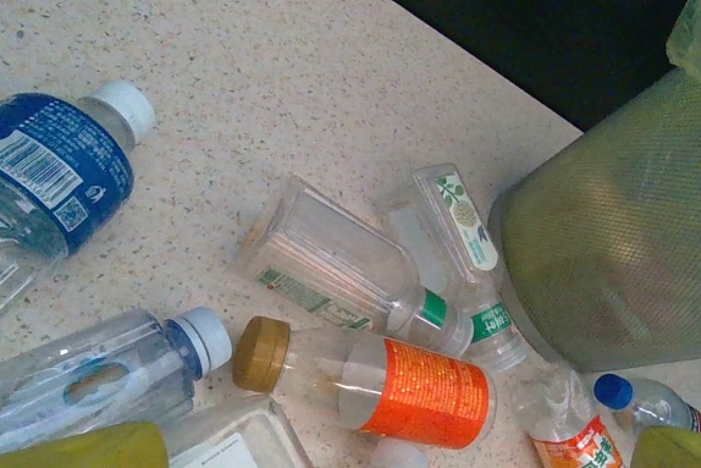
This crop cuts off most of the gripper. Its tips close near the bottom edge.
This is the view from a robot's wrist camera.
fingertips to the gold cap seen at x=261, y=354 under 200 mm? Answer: yes
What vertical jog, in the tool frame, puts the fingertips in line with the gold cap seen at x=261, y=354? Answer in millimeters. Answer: 75 mm down
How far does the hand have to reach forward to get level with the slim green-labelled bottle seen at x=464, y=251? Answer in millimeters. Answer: 246 mm
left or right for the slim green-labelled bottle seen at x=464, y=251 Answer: right
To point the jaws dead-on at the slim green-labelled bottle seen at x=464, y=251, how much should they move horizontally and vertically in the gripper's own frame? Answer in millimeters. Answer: 47 mm right, then 68 mm down
